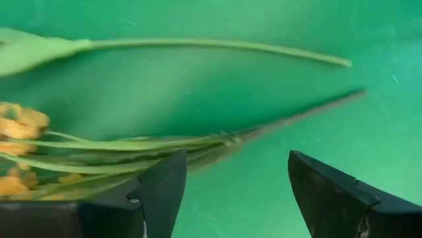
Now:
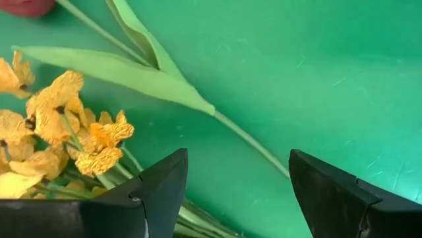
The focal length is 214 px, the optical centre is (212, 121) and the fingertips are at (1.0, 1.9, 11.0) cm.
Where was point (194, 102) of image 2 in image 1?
[64, 49]
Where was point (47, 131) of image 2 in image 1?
out of view
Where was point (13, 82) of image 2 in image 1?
out of view
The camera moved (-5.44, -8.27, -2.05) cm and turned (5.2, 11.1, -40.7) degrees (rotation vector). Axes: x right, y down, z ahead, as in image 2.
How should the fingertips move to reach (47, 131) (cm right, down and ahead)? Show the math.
Same point in image 1: out of view, so can't triangulate
Depth by eye ≈ 11.0 cm
Right of the camera = (x − centre x) × depth / focal length = (47 − 212) × 11.0 / 214 = -8.5 cm
Down from the camera = (y − centre y) × depth / focal length = (131 − 121) × 11.0 / 214 = 0.5 cm
Offset = (right, down, depth) − fingertips = (-8.5, 0.5, 11.0) − (1.0, 1.9, 11.0) = (-9.5, -1.4, 0.0) cm
Between the fingers? no
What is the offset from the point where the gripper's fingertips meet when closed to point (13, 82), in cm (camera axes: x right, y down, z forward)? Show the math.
Same point in image 1: out of view, so can't triangulate
Depth by eye ≈ 12.6 cm
Right of the camera ≈ -11.9 cm
Down from the camera ≈ -2.3 cm
Offset = (right, down, depth) − fingertips = (-11.9, -2.3, 12.6) − (1.0, 1.9, 11.0) = (-12.9, -4.2, 1.6) cm
Between the fingers? no
